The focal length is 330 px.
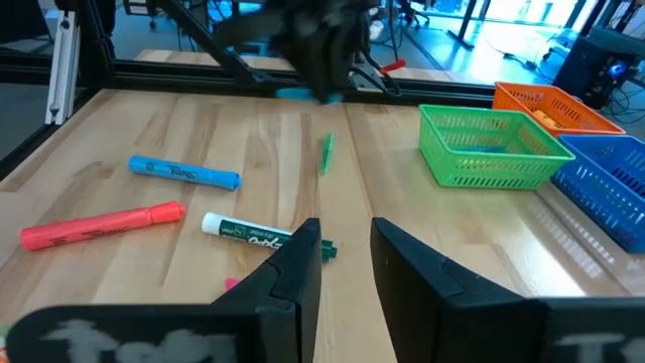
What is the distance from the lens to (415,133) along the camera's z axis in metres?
0.481

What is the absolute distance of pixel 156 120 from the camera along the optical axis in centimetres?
43.6

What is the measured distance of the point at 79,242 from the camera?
27.3 cm

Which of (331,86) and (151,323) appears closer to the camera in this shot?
(151,323)

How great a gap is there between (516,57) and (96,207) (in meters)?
4.226

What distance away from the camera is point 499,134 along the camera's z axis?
45.4 cm

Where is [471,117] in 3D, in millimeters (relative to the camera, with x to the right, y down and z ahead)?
(202, -82, 440)

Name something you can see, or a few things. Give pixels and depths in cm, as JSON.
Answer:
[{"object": "slim green marker", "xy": [328, 154], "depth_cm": 40.7}, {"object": "green cap", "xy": [329, 251], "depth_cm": 27.7}]

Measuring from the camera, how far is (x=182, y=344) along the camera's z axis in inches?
1.41

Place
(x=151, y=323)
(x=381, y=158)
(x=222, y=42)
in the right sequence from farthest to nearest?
1. (x=381, y=158)
2. (x=222, y=42)
3. (x=151, y=323)

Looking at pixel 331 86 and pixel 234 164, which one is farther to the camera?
pixel 234 164

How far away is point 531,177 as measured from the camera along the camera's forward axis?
0.378 meters

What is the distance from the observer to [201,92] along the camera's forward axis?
508 millimetres

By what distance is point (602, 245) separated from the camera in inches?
13.17

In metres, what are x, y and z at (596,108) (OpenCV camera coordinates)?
(2.373, -0.602, 2.799)

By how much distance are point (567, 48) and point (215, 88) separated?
12.925ft

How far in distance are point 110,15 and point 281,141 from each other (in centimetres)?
32.7

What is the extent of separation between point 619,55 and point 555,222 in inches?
125.57
